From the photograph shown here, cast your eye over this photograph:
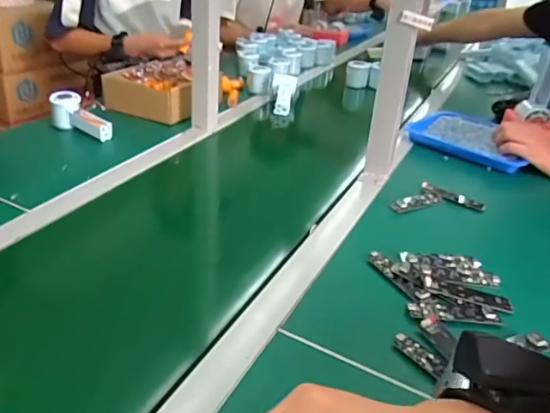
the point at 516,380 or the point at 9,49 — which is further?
the point at 9,49

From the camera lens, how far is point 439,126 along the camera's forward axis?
99.2cm

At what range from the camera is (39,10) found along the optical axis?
4.385 ft

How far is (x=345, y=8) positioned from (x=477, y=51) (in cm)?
67.7

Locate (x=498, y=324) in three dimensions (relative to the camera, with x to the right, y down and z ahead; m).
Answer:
(0.223, 0.117, 0.523)

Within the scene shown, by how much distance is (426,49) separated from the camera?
1.700m

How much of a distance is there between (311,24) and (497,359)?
1.765m

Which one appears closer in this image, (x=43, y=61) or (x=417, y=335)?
(x=417, y=335)

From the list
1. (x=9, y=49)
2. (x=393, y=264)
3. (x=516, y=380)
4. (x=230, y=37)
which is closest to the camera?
(x=516, y=380)

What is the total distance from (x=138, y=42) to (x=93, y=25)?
15.8 centimetres

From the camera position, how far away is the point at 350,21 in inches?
82.92

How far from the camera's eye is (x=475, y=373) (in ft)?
1.005

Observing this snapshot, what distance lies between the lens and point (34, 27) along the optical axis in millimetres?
1339

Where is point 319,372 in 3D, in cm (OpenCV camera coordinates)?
(4.0, 15.4, 47.0)

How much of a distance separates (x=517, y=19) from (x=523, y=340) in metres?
1.166

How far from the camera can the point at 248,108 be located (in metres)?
1.118

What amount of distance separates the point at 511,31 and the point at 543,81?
0.571 metres

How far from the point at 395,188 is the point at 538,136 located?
0.978 ft

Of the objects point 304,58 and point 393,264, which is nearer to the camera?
point 393,264

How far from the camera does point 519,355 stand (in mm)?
314

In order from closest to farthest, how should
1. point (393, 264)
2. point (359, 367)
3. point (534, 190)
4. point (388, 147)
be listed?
point (359, 367), point (393, 264), point (534, 190), point (388, 147)

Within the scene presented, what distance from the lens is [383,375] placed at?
0.460 meters

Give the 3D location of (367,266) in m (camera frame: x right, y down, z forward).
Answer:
(0.108, 0.070, 0.595)
